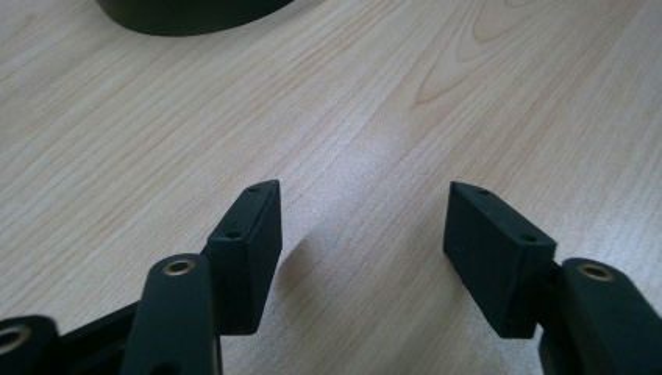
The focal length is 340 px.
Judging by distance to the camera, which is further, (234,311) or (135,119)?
(135,119)

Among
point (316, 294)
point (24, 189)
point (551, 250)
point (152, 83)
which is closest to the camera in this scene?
point (551, 250)

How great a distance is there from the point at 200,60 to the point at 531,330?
16.9 cm

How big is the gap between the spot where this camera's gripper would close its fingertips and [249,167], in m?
0.047

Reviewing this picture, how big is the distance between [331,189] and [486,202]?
56mm

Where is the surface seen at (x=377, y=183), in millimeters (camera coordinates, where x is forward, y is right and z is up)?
(122, 16, 2)

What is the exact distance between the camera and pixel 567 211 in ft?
0.360

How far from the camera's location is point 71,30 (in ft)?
0.620

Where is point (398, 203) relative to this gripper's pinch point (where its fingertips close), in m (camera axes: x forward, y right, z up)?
(0.004, 0.014, 0.002)

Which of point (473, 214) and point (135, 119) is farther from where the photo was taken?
point (135, 119)

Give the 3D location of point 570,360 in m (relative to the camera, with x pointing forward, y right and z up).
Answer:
(0.058, 0.042, -0.030)

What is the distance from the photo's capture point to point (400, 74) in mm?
147

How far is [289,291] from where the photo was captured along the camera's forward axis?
10.7cm

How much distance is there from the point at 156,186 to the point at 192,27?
90mm

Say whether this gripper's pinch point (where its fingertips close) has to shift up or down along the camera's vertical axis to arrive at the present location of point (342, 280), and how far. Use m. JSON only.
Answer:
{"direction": "down", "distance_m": 0.022}

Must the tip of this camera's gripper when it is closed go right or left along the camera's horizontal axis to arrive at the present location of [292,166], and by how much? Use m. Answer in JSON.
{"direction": "left", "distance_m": 0.024}

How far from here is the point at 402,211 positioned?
0.116m

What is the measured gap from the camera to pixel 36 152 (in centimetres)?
14.7

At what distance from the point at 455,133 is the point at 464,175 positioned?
19 mm

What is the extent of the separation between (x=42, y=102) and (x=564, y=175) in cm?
22.7

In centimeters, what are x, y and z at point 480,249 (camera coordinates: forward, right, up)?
(7.8, 3.4, -1.4)

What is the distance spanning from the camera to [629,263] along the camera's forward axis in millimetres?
100

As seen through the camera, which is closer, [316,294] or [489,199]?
[489,199]

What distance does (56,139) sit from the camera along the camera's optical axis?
0.488 ft

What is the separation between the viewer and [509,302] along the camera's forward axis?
69mm

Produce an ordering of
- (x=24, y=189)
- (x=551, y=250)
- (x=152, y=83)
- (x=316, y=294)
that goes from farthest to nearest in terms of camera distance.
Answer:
(x=152, y=83), (x=24, y=189), (x=316, y=294), (x=551, y=250)
